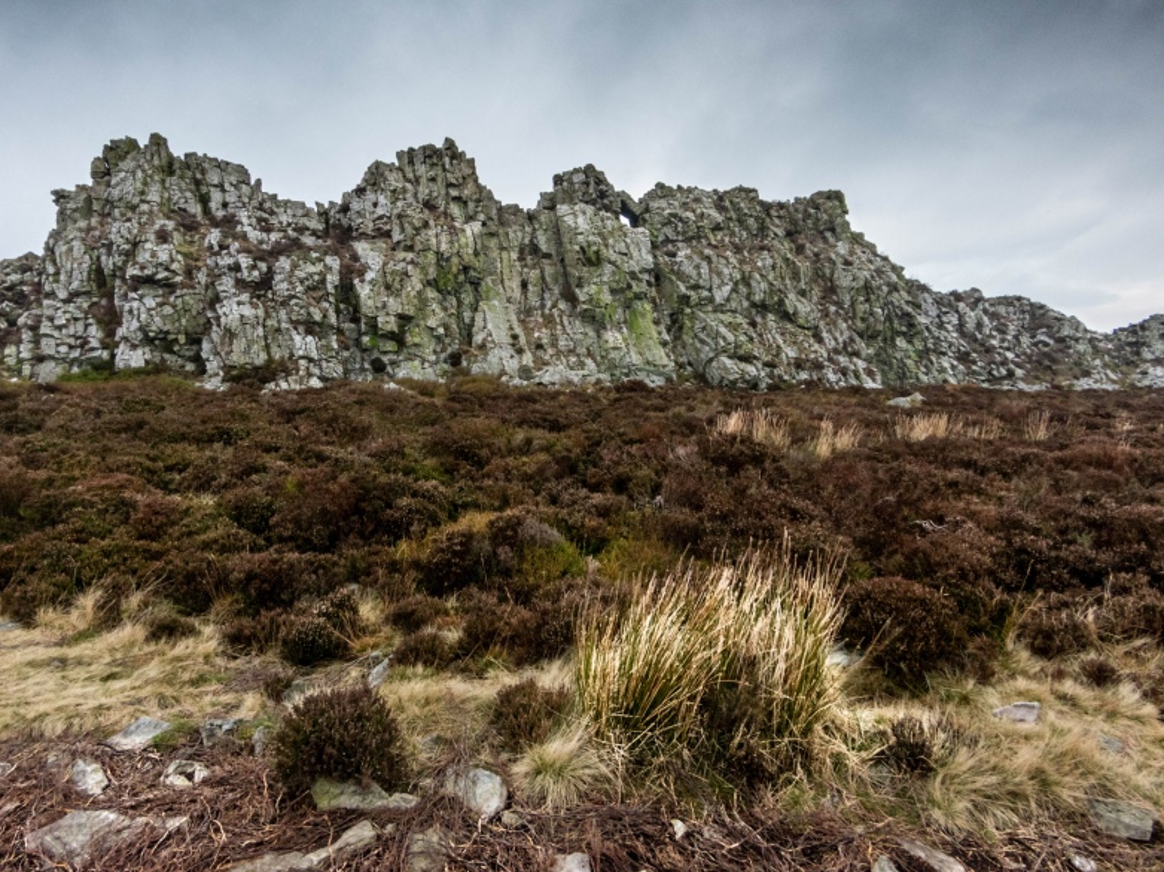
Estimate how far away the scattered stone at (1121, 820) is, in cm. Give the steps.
Edge pixels: (1087, 808), (1156, 823)
Actual size ≈ 36.8 cm
Size in pixels = √((1156 − 1087)² + (823 − 808)²) = 71 px
Focal length ≈ 620 px
Depth = focal length × actual size ÷ size in pixels = 620 × 36.8 ÷ 71 = 321.4 cm
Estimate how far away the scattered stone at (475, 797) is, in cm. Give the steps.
Edge pixels: (450, 769), (504, 809)
Actual size ≈ 36.4 cm
Size in pixels = √((504 − 450)² + (809 − 769)²) = 67 px
Depth = focal length × actual size ÷ size in pixels = 620 × 36.4 ÷ 67 = 336.8 cm
